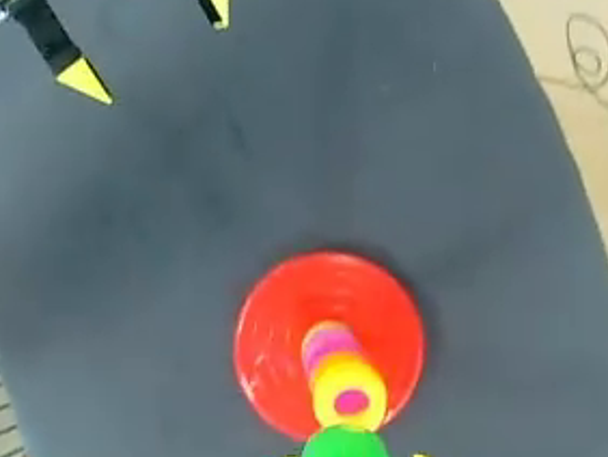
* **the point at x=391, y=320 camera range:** 39cm
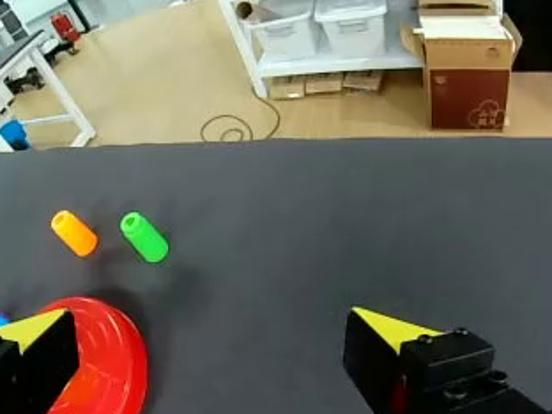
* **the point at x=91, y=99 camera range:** 245cm
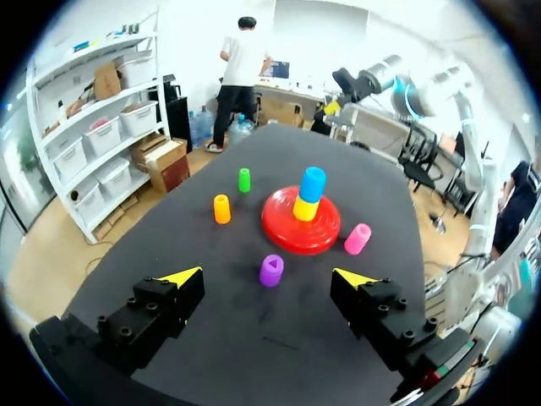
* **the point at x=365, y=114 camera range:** 210cm
